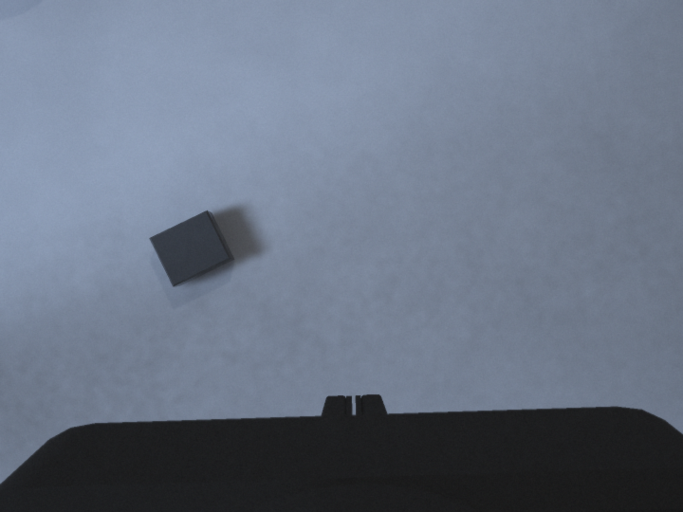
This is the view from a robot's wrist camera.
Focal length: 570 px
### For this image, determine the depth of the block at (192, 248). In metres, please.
0.32

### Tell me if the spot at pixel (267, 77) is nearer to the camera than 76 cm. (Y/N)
Y

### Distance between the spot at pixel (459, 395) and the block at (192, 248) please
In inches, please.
7

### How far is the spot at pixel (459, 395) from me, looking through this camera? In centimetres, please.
34

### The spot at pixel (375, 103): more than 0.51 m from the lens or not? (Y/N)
N

